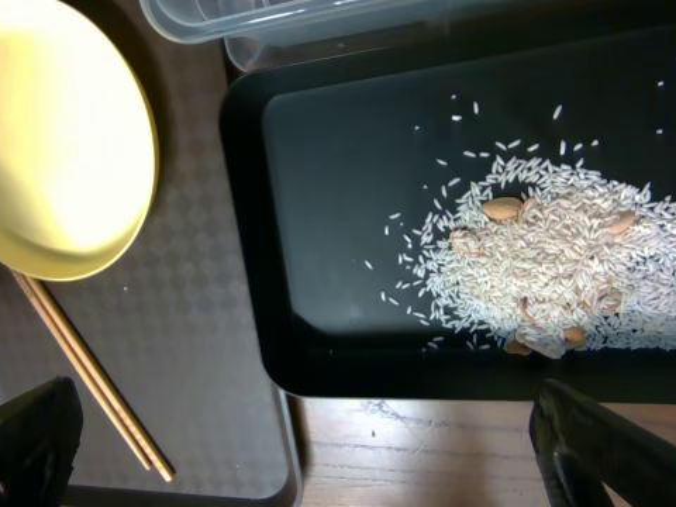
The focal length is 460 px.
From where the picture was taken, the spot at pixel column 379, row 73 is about 25.2 cm away.
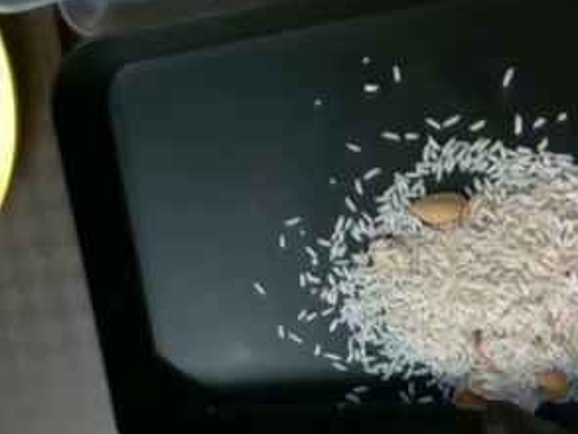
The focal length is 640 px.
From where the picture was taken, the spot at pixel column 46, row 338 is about 30.5 cm away.
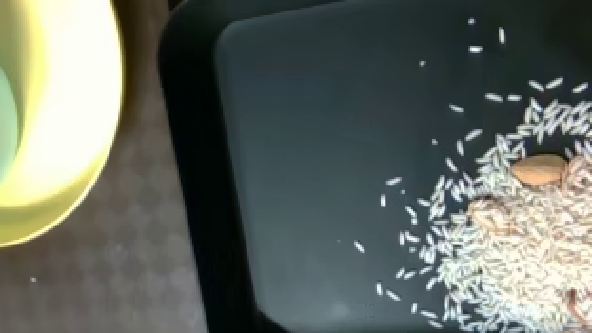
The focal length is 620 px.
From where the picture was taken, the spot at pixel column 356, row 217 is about 28.2 cm away.
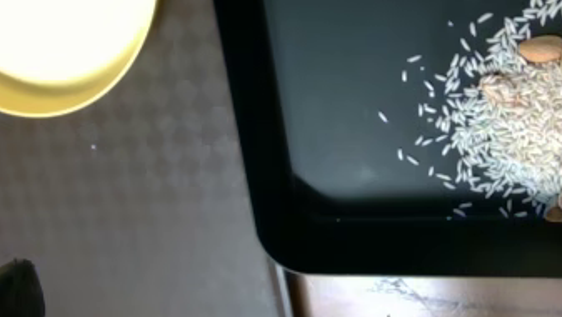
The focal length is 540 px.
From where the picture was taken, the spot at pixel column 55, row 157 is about 35.0 cm away.
